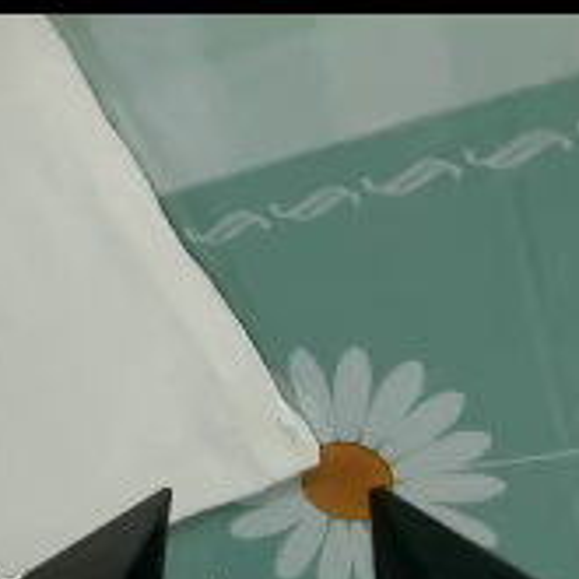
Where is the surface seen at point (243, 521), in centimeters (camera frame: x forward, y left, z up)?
(34.7, 2.0, -10.2)

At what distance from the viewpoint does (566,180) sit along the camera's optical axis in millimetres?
275

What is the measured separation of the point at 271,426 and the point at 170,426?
4.6 cm

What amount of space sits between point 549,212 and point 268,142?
3.95 inches

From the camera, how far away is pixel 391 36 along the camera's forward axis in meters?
0.274

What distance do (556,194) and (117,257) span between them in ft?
0.547

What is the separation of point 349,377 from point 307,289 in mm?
39

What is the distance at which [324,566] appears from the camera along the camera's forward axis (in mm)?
345

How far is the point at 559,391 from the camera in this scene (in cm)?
29.7

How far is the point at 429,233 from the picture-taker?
29.0cm

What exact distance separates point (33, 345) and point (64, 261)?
0.045 meters

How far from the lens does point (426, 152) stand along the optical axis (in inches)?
11.11

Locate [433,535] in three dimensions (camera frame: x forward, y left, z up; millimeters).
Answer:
(160, -29, -50)

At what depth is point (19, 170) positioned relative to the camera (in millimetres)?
323

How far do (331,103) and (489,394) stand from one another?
0.399 ft

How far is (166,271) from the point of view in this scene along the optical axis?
32.0cm

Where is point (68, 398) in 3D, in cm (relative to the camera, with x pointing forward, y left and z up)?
(35.2, 9.8, -4.8)

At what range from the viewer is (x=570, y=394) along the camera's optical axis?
0.296 m
